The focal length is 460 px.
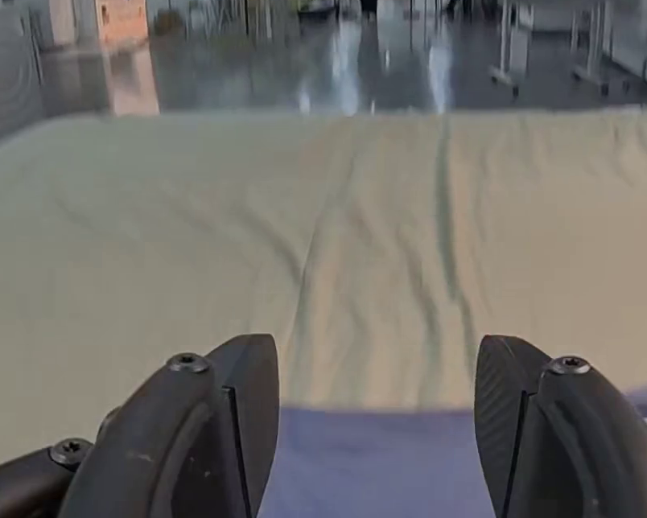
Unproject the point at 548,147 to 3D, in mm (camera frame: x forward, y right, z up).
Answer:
(766, 419, 194)

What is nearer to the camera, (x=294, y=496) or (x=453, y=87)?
(x=294, y=496)

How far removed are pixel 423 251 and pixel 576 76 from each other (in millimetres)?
3489

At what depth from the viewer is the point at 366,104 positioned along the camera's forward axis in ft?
9.156

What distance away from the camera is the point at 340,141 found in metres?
0.852

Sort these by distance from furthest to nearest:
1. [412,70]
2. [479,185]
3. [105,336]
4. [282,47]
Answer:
[282,47]
[412,70]
[479,185]
[105,336]

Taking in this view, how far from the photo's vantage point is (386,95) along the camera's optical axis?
2.952m

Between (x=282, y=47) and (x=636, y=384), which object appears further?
(x=282, y=47)

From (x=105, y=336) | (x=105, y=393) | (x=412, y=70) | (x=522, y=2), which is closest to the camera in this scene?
(x=105, y=393)

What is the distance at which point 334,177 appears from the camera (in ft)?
2.373

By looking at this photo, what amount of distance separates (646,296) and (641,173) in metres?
0.350

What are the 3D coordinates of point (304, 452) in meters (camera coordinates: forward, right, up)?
(0.334, -0.017, -0.147)

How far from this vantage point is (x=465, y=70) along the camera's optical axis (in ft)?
11.107

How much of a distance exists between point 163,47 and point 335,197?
5.593 metres

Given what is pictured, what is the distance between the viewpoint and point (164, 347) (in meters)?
0.432

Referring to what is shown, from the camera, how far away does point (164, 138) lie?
938 mm

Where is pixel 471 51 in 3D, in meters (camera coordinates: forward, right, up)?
(4.047, 1.466, 2.034)

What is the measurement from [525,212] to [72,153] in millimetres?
896

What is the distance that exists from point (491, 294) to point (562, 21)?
226.20 inches

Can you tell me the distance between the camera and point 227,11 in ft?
18.769

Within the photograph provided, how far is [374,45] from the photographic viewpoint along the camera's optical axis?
4.431 metres

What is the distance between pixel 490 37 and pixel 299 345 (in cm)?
533.8
